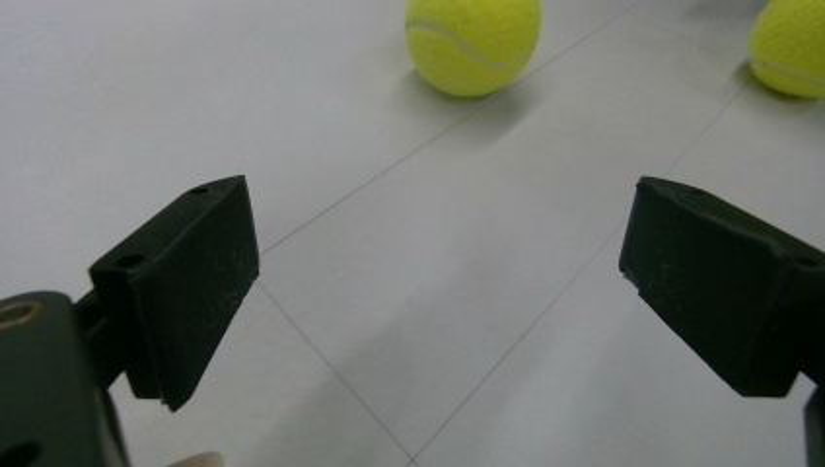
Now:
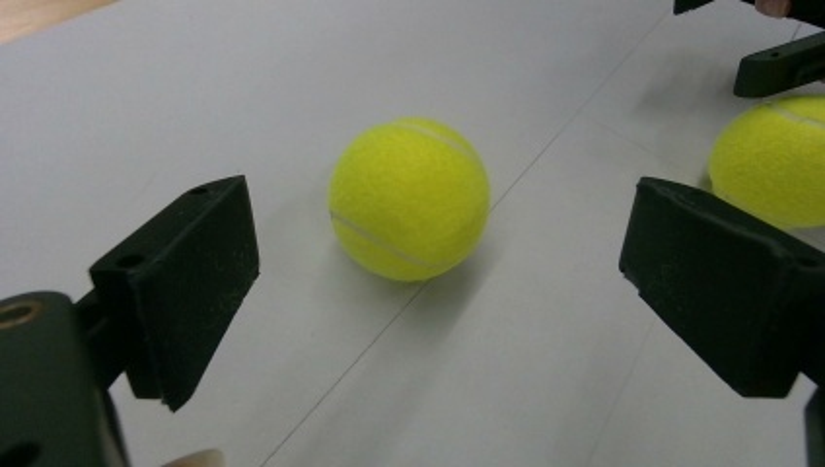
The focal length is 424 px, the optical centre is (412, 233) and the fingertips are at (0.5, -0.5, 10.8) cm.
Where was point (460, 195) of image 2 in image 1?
out of view
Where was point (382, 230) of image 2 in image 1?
[451, 20]
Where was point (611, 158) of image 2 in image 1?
[654, 44]
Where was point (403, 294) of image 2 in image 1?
[459, 114]
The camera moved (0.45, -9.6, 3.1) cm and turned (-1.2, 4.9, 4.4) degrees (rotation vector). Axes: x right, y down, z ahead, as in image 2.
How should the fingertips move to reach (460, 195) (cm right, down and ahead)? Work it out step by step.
Same point in image 1: out of view, so can't triangulate
Depth by eye ≈ 15.3 cm
Right of the camera = (x - centre x) × depth / focal length = (460 - 412) × 15.3 / 424 = 1.7 cm
Down from the camera = (y - centre y) × depth / focal length = (195 - 233) × 15.3 / 424 = -1.4 cm
Offset = (right, down, depth) - fingertips = (1.7, -1.4, 15.3) - (0.5, -0.5, 10.8) = (1.2, -0.9, 4.5) cm
Between the fingers? no
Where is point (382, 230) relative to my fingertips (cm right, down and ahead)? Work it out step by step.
Same point in image 1: (451, 20)
Lens distortion: small
Corrected for the turn = (451, 20) rotated by (1.2, -4.9, -4.4) degrees = (398, 8)
Parallax in y = 8 - 230 = -222 px
Pixels from centre = 8 - 233 = -225 px
Depth = (focal length × move down - pixels from centre × move ahead) / parallax = (424 × (-9.6) - (-225) × 3.1) / (-222) = (-4070.4 - (-697.5)) / (-222) = -3372.9 / (-222) = 15.2 cm
Right of the camera = (x - centre x) × depth / focal length = (382 - 412) × 15.2 / 424 = -1.1 cm
Down from the camera = (y - centre y) × depth / focal length = (230 - 233) × 15.2 / 424 = -0.1 cm
Offset = (right, down, depth) - fingertips = (-1.1, -0.1, 15.2) - (0.5, -0.5, 10.8) = (-1.6, 0.4, 4.4) cm
Between the fingers? no
